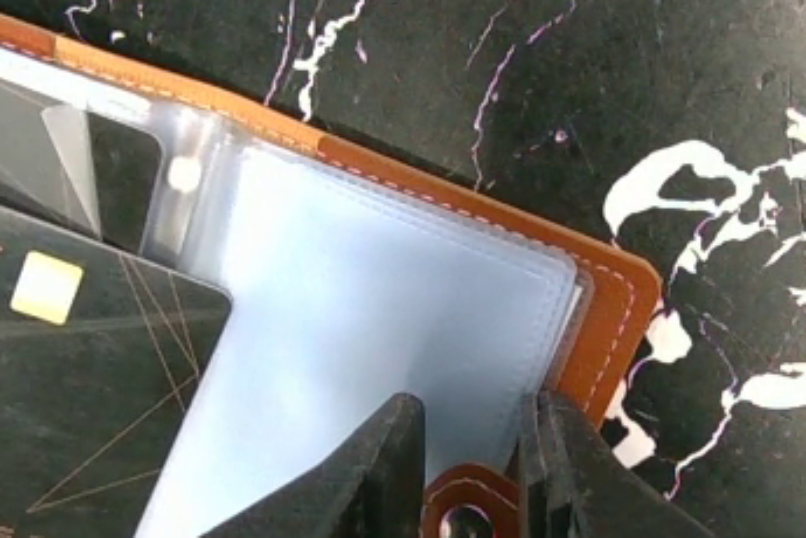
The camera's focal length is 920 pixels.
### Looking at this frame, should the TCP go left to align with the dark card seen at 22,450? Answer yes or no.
yes

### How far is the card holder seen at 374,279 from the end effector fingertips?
About 2.6 cm.

